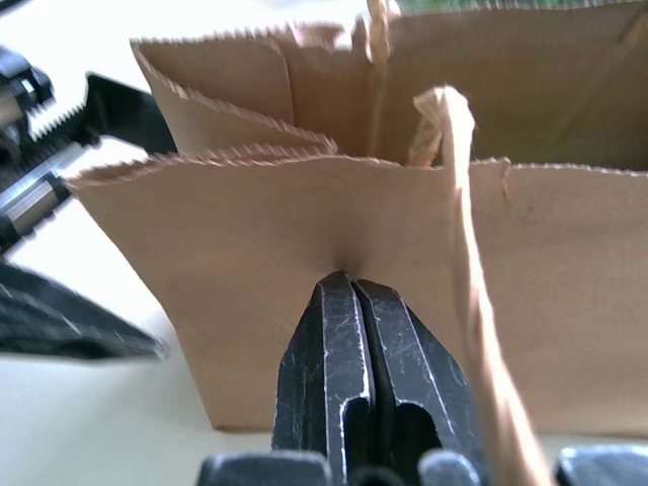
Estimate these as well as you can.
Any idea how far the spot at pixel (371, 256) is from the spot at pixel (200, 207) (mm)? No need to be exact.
The distance is about 42 millimetres.
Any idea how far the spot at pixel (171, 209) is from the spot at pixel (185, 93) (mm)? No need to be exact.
The distance is about 33 millimetres.
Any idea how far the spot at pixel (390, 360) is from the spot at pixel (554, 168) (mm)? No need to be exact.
The distance is about 53 millimetres.
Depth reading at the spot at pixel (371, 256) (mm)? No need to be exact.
The spot at pixel (371, 256) sits about 98 millimetres away.
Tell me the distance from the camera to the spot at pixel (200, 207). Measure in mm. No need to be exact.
I'd say 91 millimetres.
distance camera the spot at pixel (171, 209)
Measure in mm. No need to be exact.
Depth: 91 millimetres.
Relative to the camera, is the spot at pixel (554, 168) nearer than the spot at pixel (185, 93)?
Yes.
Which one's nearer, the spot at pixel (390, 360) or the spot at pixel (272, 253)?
That's the spot at pixel (390, 360).
